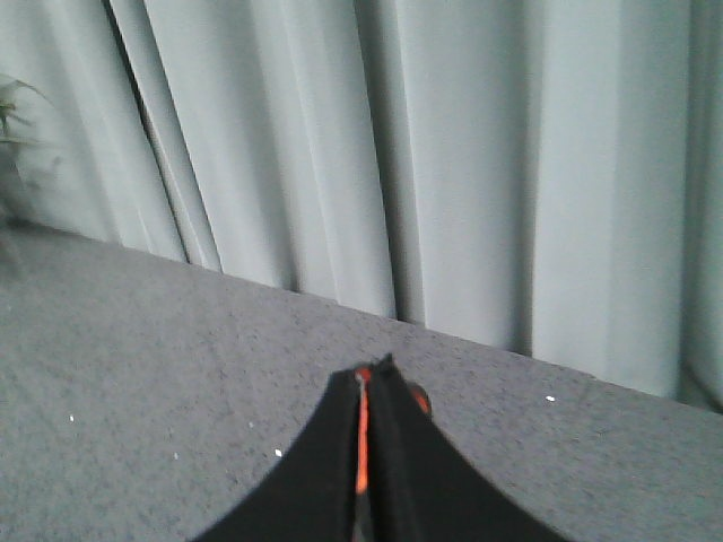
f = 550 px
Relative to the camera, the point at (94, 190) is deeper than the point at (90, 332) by 20.1 centimetres.
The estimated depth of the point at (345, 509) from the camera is 6.6 centimetres.
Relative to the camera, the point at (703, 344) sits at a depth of 49.2 centimetres.
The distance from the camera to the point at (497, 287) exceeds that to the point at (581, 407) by 7.4 centimetres.
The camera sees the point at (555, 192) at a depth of 46.2 centimetres.
